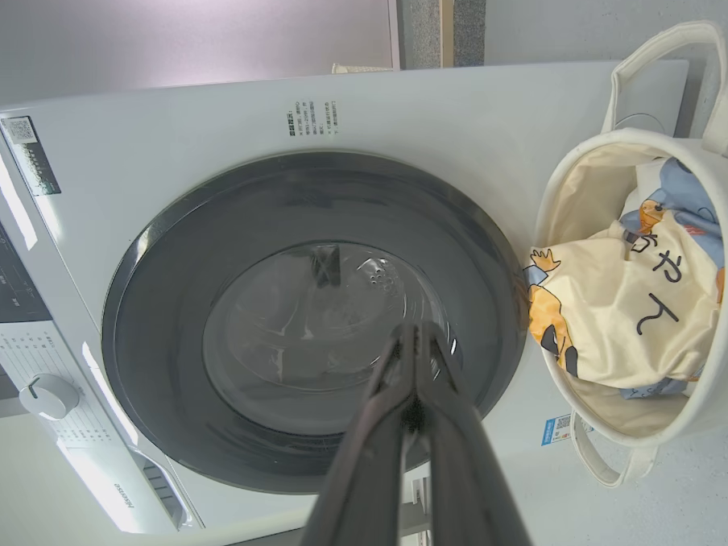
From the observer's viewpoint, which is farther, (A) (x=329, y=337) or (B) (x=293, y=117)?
(A) (x=329, y=337)

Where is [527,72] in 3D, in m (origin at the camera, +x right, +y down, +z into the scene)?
(0.163, -0.203, 0.384)

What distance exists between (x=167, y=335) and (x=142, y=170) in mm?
166

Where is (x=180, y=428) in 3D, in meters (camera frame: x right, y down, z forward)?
(-0.214, 0.183, 0.498)

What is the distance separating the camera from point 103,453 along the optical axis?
21.98 inches

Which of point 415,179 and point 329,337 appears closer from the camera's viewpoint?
point 415,179

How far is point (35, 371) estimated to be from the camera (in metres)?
0.497

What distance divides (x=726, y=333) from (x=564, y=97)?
0.282 metres

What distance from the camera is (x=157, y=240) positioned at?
0.392 metres

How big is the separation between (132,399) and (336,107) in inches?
14.93

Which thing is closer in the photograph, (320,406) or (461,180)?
(461,180)

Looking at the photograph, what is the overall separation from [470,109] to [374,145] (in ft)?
0.340

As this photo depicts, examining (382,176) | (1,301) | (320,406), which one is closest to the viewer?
(382,176)

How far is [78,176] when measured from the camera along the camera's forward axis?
0.401 meters

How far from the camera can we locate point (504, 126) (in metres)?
0.403

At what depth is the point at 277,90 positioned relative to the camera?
0.381m

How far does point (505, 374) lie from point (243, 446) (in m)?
0.352

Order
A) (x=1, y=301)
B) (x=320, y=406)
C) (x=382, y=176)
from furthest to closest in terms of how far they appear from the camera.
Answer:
(x=320, y=406), (x=1, y=301), (x=382, y=176)

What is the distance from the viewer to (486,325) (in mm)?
472

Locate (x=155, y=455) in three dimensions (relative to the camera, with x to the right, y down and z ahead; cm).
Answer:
(-27.4, 24.1, 55.9)

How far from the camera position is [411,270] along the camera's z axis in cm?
46.3

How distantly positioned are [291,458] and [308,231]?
33.9cm

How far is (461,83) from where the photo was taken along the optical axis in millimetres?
385
